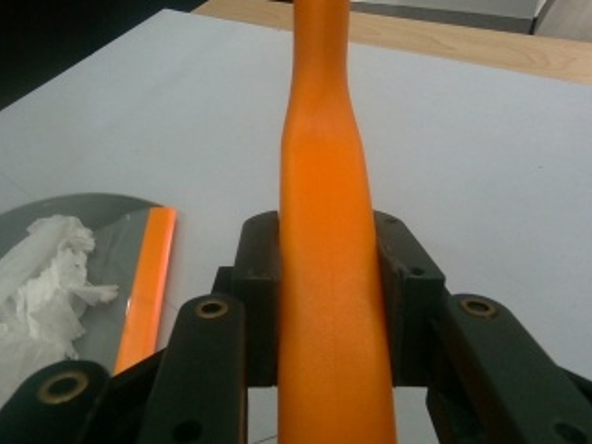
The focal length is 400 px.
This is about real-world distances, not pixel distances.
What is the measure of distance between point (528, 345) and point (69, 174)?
35.1 centimetres

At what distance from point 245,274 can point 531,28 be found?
1.870 metres

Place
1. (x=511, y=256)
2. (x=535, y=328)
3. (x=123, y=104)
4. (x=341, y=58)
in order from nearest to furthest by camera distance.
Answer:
(x=341, y=58)
(x=535, y=328)
(x=511, y=256)
(x=123, y=104)

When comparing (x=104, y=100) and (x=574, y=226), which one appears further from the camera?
(x=104, y=100)

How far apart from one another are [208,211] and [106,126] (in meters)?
0.164

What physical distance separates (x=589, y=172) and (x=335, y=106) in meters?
0.208

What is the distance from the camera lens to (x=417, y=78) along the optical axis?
340mm

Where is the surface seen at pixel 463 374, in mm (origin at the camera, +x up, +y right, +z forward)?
(-24, 26, 62)

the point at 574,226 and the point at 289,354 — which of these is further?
the point at 574,226

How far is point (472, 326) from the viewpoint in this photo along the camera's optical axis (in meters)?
0.067

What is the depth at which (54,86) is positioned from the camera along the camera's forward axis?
1.405 ft

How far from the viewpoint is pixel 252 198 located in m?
0.279

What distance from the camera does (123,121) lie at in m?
0.365

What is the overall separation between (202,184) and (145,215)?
0.153 ft

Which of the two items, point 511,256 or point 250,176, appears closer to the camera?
point 511,256

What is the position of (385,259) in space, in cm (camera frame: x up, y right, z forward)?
(-0.8, 1.9, 8.5)

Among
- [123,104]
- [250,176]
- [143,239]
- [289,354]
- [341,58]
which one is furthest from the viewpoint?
[123,104]

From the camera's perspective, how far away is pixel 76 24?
0.488 meters

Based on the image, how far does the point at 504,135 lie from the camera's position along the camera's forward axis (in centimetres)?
28.2

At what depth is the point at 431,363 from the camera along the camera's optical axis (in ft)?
0.256

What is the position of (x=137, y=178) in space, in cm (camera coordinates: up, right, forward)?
(3.4, -12.4, 31.0)

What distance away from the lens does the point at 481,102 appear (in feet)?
1.007

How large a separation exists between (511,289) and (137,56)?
432mm
